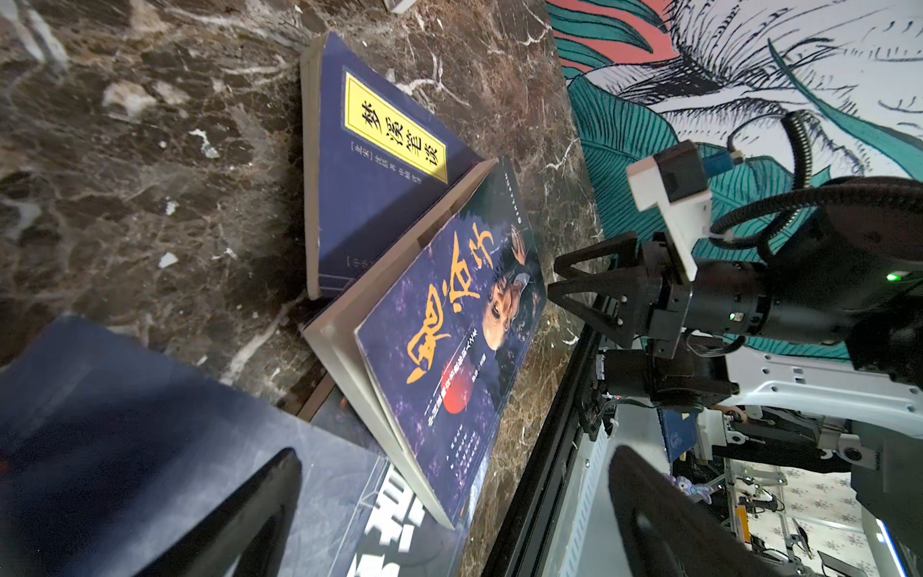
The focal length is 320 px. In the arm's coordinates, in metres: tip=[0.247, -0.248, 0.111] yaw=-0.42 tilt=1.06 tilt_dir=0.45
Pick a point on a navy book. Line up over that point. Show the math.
Navy book: at (443, 337)
Spot straight below the gripper: (326, 437)
Gap right in the image ≈ 0.062 m
Gap up in the image ≈ 0.043 m
Image right, in the arm's axes = (cos(yaw), sin(yaw)) = (cos(-0.42), sin(-0.42)) = (0.913, -0.408)
Image up, in the arm's axes = (-sin(yaw), cos(yaw)) = (0.408, 0.913)
Move = gap right × image right + gap up × image up = 0.062 × (0.913, -0.408) + 0.043 × (0.408, 0.913) = (0.074, 0.014) m
Goal = tip + move = (0.247, -0.248) + (0.074, 0.014) = (0.321, -0.234) m
Distance to move = √(0.074² + 0.014²) = 0.075 m
Lined up already (within 0.02 m)? 0.075 ≥ 0.02, so no
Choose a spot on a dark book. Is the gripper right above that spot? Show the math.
Dark book: at (132, 441)
Spot straight below the gripper: (326, 437)
Gap right in the image ≈ -0.060 m
Gap up in the image ≈ 0.007 m
Image right, in the arm's axes = (cos(yaw), sin(yaw)) = (cos(-0.42), sin(-0.42)) = (0.913, -0.408)
Image up, in the arm's axes = (-sin(yaw), cos(yaw)) = (0.408, 0.913)
Move = gap right × image right + gap up × image up = -0.060 × (0.913, -0.408) + 0.007 × (0.408, 0.913) = (-0.052, 0.031) m
Goal = tip + move = (0.247, -0.248) + (-0.052, 0.031) = (0.195, -0.217) m
Distance to move = √((-0.052)² + 0.031²) = 0.061 m
Lined up (within 0.02 m)? 0.061 ≥ 0.02, so no
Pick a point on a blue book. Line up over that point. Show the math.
Blue book: at (386, 159)
Spot straight below the gripper: (326, 437)
Gap right in the image ≈ 0.027 m
Gap up in the image ≈ 0.140 m
Image right, in the arm's axes = (cos(yaw), sin(yaw)) = (cos(-0.42), sin(-0.42)) = (0.913, -0.408)
Image up, in the arm's axes = (-sin(yaw), cos(yaw)) = (0.408, 0.913)
Move = gap right × image right + gap up × image up = 0.027 × (0.913, -0.408) + 0.140 × (0.408, 0.913) = (0.082, 0.117) m
Goal = tip + move = (0.247, -0.248) + (0.082, 0.117) = (0.329, -0.131) m
Distance to move = √(0.082² + 0.117²) = 0.143 m
Lined up already (within 0.02 m)? 0.143 ≥ 0.02, so no
